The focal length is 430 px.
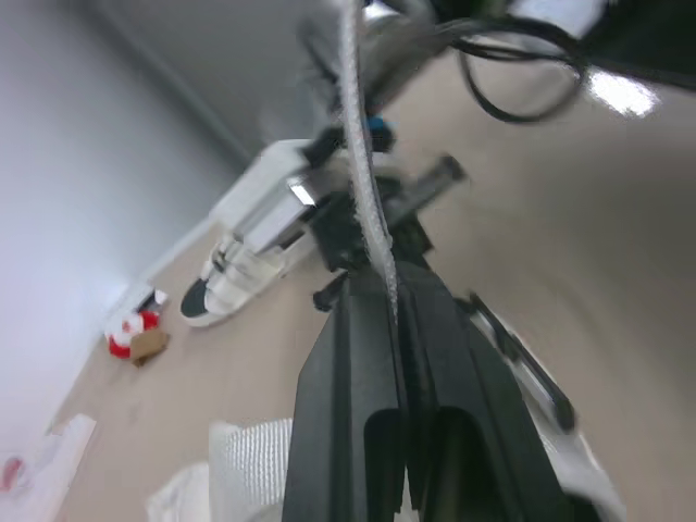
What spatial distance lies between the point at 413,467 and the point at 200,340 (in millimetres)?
461

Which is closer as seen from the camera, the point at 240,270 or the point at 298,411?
the point at 298,411

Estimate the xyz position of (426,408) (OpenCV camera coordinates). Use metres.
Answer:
(0.011, 0.022, 0.061)

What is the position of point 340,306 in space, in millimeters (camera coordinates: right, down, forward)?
(-2, 8, 74)

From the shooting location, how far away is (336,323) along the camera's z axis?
0.236ft

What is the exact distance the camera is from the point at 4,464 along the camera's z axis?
534 millimetres

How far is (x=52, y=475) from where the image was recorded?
0.480m

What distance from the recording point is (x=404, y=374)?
66 millimetres

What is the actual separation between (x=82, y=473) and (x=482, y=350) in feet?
1.809

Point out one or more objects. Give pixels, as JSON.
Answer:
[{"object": "thin white strap", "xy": [364, 196]}]

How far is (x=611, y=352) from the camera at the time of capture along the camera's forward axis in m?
0.176

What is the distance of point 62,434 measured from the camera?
0.553 meters

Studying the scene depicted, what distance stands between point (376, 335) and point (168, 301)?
2.190 feet

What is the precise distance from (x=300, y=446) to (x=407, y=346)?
2.2 centimetres

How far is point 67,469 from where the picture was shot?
1.522ft

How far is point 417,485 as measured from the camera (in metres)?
0.064

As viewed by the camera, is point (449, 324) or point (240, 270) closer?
point (449, 324)
